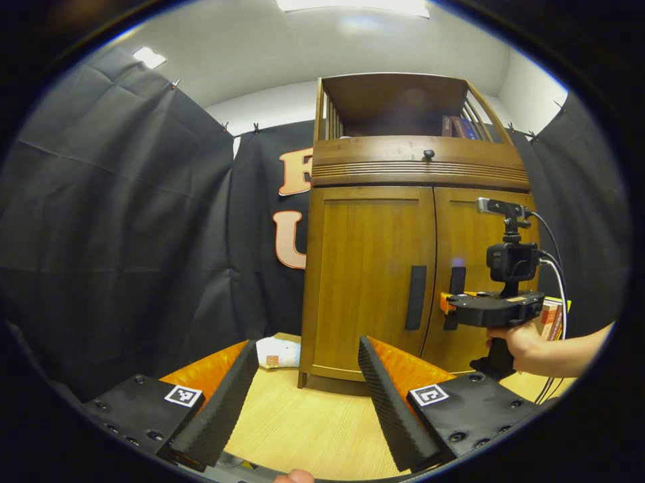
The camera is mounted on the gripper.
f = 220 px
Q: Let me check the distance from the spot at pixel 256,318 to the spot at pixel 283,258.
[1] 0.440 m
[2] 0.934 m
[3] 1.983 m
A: [1] 0.440 m
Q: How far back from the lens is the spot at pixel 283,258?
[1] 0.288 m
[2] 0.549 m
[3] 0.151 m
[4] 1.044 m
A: [4] 1.044 m
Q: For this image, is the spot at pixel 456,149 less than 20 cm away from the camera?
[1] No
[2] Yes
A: [1] No
